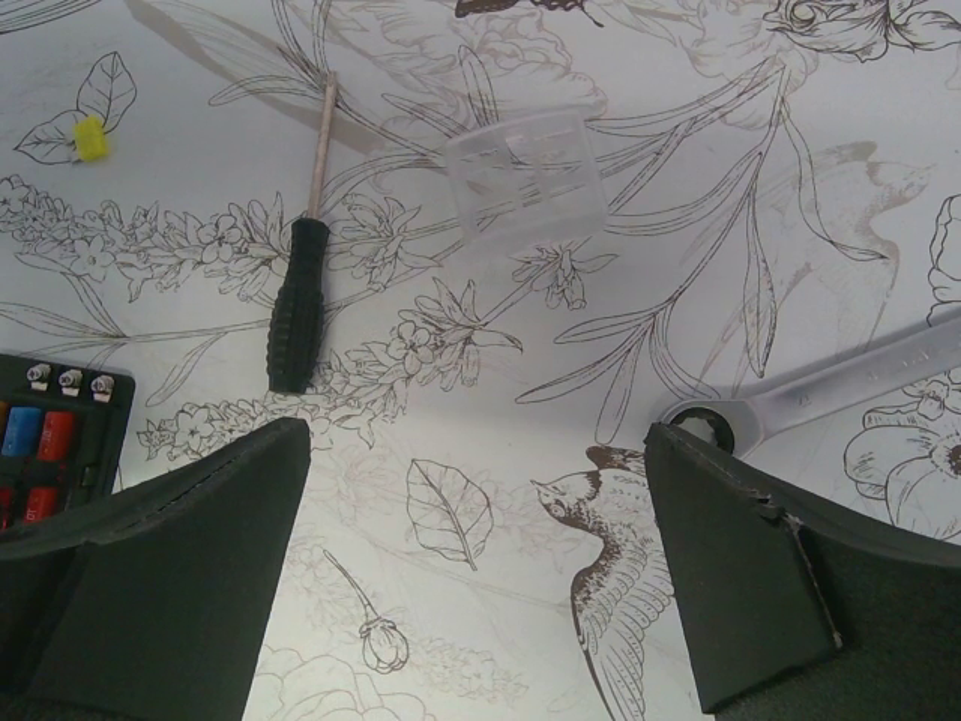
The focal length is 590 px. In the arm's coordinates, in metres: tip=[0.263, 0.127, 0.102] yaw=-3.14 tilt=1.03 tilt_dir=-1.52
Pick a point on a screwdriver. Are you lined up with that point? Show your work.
Screwdriver: at (295, 329)
Going straight down, the gripper lands at: (492, 442)
Offset right in the picture ≈ -0.079 m
Offset up in the picture ≈ 0.045 m
Picture right, in the arm's axes = (cos(yaw), sin(yaw)) = (cos(-3.14), sin(-3.14)) = (-1.000, -0.002)
Picture up, in the arm's axes = (-sin(yaw), cos(yaw)) = (0.002, -1.000)
Move = offset right * picture right + offset up * picture up = -0.079 * (-1.000, -0.002) + 0.045 * (0.002, -1.000) = (0.079, -0.045) m
Target = tip + move = (0.263, 0.127) + (0.079, -0.045) = (0.342, 0.082) m
Length of the move = sqrt(0.079^2 + (-0.045)^2) = 0.091 m
Lined up (within 0.02 m)? 0.091 >= 0.02, so no
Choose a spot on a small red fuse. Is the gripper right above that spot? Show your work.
Small red fuse: at (57, 424)
Going straight down, the gripper lands at: (492, 442)
Offset right in the picture ≈ -0.172 m
Offset up in the picture ≈ 0.006 m
Picture right, in the arm's axes = (cos(yaw), sin(yaw)) = (cos(-3.14), sin(-3.14)) = (-1.000, -0.002)
Picture up, in the arm's axes = (-sin(yaw), cos(yaw)) = (0.002, -1.000)
Move = offset right * picture right + offset up * picture up = -0.172 * (-1.000, -0.002) + 0.006 * (0.002, -1.000) = (0.172, -0.006) m
Target = tip + move = (0.263, 0.127) + (0.172, -0.006) = (0.435, 0.121) m
Length of the move = sqrt(0.172^2 + (-0.006)^2) = 0.172 m
Lined up (within 0.02 m)? 0.172 >= 0.02, so no
